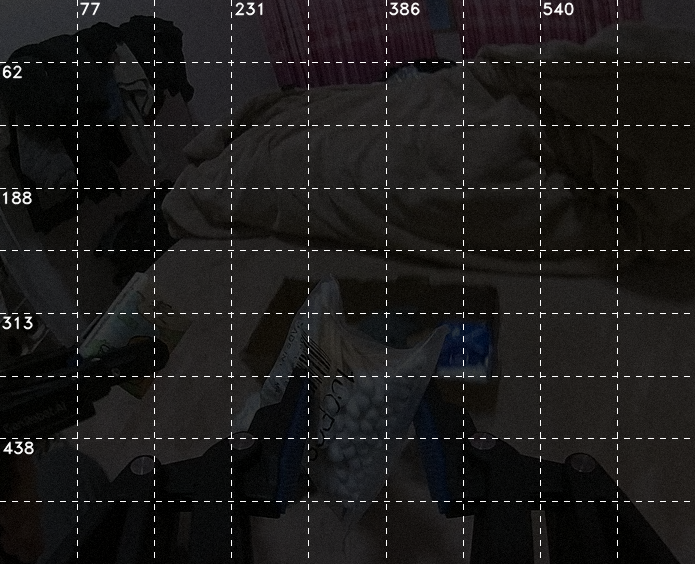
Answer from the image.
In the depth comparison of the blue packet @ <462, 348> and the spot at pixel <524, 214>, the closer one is the blue packet @ <462, 348>.
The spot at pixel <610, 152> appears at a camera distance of 0.323 metres.
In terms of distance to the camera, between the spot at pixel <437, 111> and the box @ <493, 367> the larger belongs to the spot at pixel <437, 111>.
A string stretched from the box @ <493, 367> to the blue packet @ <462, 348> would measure 0.060 metres.
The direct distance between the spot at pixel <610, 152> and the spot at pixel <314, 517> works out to 0.538 metres.
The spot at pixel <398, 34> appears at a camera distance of 2.066 metres.
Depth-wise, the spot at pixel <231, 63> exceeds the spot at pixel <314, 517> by 1.847 metres.
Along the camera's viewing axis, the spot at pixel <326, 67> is 2.409 metres out.
